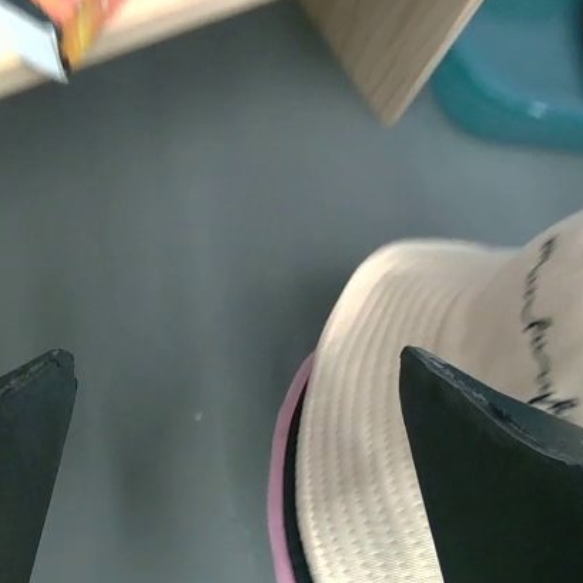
- If the teal plastic tub at pixel (506, 90) slid sideways at a constant speed, which way, right or left, would get it out of the photo sooner?
(a) right
(b) left
- (a)
- Suppose a half-photo thumbnail must include the hat at pixel (563, 321). Which half, right or left, should it show?
(a) right
(b) left
- (a)
- To hold on to the teal plastic tub at pixel (506, 90) for as long as possible while panning, which way should the camera go, right or left?
(a) right
(b) left
- (a)
- With the camera held level facing north, which way from centre lies the hat at pixel (563, 321), east or west?
(a) west
(b) east
- (b)
